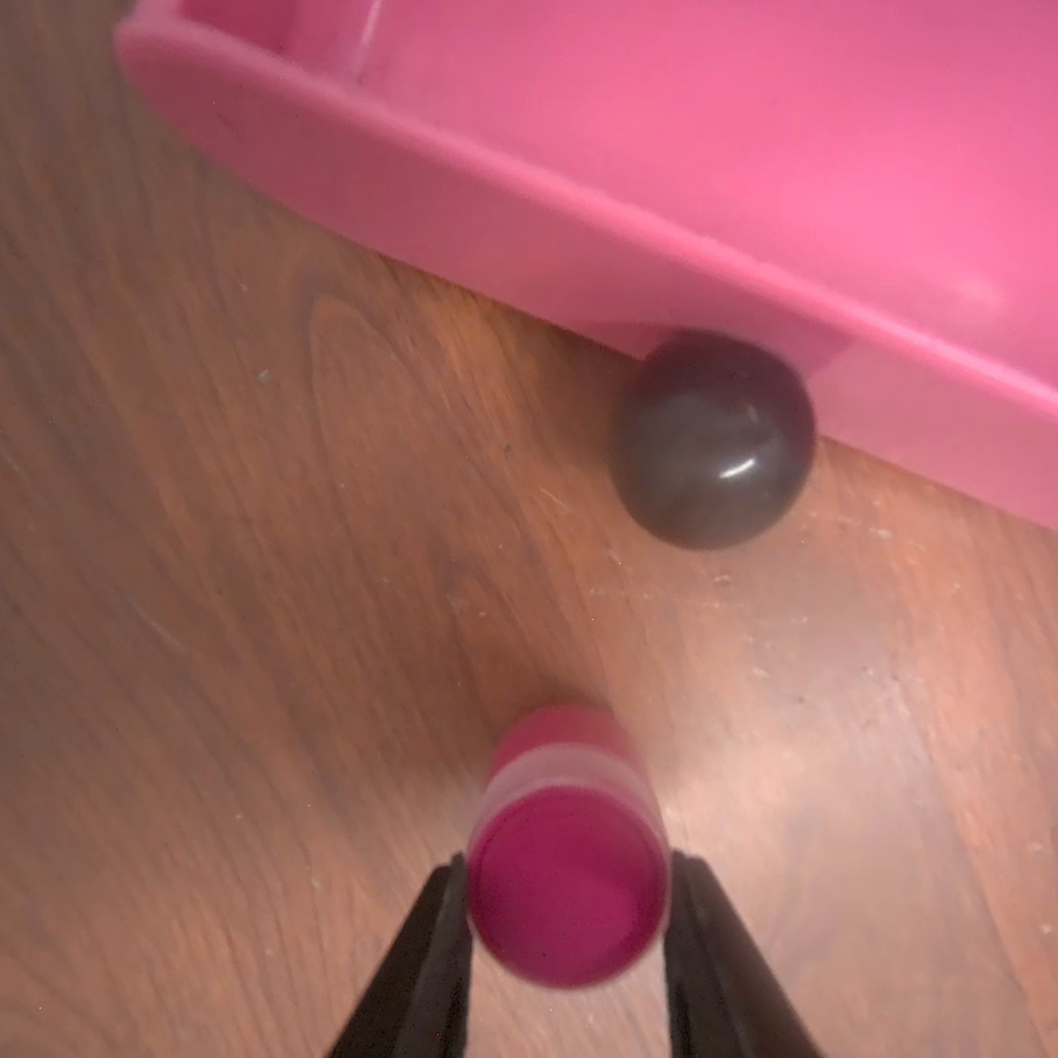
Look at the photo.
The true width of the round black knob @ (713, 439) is 30 millimetres.
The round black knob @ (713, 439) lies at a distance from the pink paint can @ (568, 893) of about 64 millimetres.
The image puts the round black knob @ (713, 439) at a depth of 84 millimetres.
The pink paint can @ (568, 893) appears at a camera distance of 85 millimetres.
